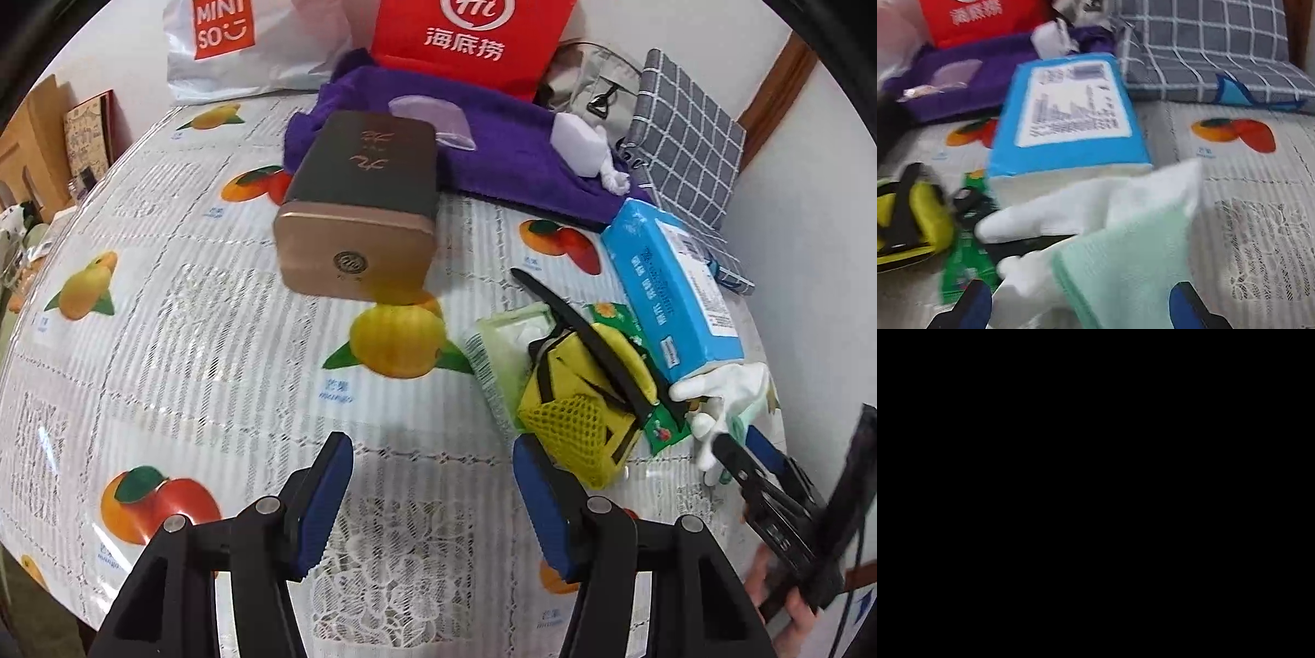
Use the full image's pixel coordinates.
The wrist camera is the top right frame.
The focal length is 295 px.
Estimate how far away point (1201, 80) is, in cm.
25.7
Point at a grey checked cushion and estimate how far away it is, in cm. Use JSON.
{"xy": [1198, 8], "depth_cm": 31.1}
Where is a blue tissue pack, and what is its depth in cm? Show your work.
Position in the image: (1069, 118)
Edge pixels: (994, 140), (1132, 107)
Apparent size = √((1132 - 994)² + (140 - 107)²) = 142 px
Real size ≈ 8.7 cm
Depth = focal length × real size / apparent size = 295 × 8.7 / 142 = 18.1 cm
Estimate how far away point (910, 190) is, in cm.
19.5
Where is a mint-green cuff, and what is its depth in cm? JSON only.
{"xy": [1113, 265], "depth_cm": 11.8}
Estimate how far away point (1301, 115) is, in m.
0.254
